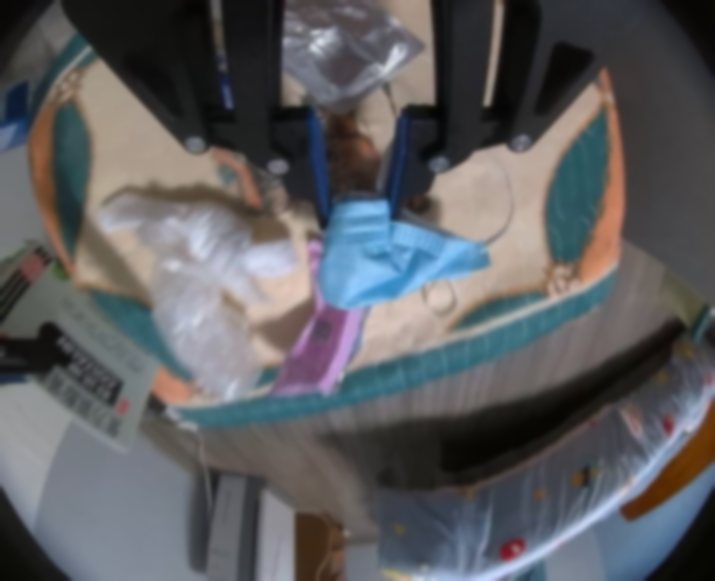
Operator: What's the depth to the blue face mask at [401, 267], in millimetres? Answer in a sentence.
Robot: Measured from the camera, the blue face mask at [401, 267] is 118 mm away.
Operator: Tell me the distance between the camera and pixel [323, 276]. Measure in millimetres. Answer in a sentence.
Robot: Seen from the camera, pixel [323, 276] lies at a depth of 119 mm.
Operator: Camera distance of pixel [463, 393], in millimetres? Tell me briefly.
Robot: The camera's distance to pixel [463, 393] comes out to 634 mm.
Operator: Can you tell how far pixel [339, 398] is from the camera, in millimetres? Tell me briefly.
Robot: The camera sees pixel [339, 398] at a depth of 219 mm.
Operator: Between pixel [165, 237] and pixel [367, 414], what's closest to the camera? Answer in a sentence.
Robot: Of pixel [165, 237] and pixel [367, 414], the shallower in depth is pixel [165, 237].
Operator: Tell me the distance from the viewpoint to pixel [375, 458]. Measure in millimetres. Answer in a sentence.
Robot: Seen from the camera, pixel [375, 458] lies at a depth of 787 mm.
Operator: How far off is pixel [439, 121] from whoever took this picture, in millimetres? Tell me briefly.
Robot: Pixel [439, 121] appears at a camera distance of 62 mm.
